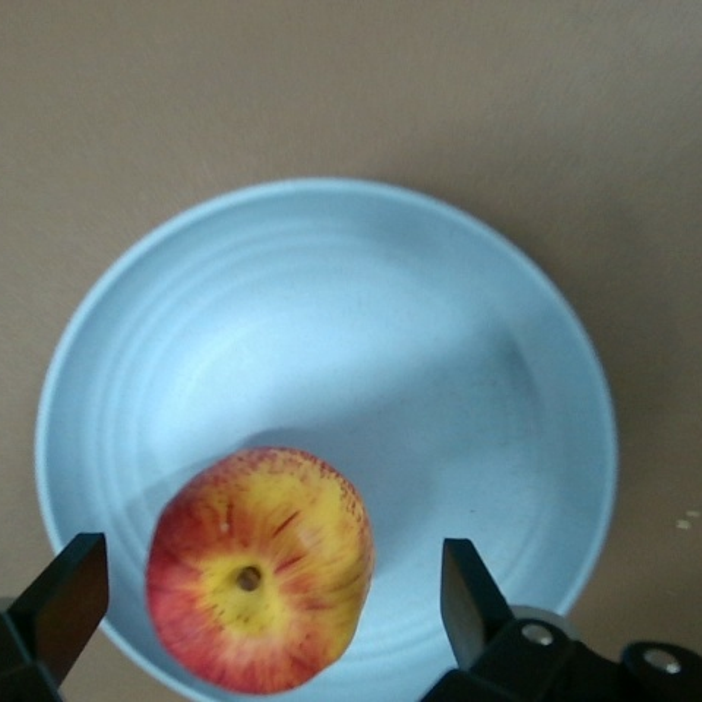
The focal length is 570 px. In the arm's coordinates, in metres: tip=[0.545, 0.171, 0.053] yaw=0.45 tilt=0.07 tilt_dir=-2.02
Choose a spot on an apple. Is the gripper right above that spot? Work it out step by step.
Apple: pixel (263, 555)
Spot straight below the gripper: (276, 571)
Offset right in the image ~ -0.004 m
Offset up in the image ~ 0.006 m
Image right, in the arm's axes = (cos(yaw), sin(yaw)) = (cos(0.45), sin(0.45)) = (0.900, 0.435)
Image up, in the arm's axes = (-sin(yaw), cos(yaw)) = (-0.435, 0.900)
Move = offset right * image right + offset up * image up = -0.004 * (0.900, 0.435) + 0.006 * (-0.435, 0.900) = (-0.006, 0.004) m
Target = tip + move = (0.545, 0.171) + (-0.006, 0.004) = (0.539, 0.175) m
Distance to move = sqrt((-0.006)**2 + 0.004**2) = 0.007 m
Lined up (within 0.02 m)? 0.007 < 0.02, so yes
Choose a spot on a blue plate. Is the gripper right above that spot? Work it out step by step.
Blue plate: pixel (354, 322)
Spot straight below the gripper: (276, 571)
Offset right in the image ~ 0.024 m
Offset up in the image ~ 0.068 m
Image right, in the arm's axes = (cos(yaw), sin(yaw)) = (cos(0.45), sin(0.45)) = (0.900, 0.435)
Image up, in the arm's axes = (-sin(yaw), cos(yaw)) = (-0.435, 0.900)
Move = offset right * image right + offset up * image up = 0.024 * (0.900, 0.435) + 0.068 * (-0.435, 0.900) = (-0.008, 0.072) m
Target = tip + move = (0.545, 0.171) + (-0.008, 0.072) = (0.537, 0.243) m
Distance to move = sqrt((-0.008)**2 + 0.072**2) = 0.072 m
Lined up (within 0.02 m)? 0.072 >= 0.02, so no
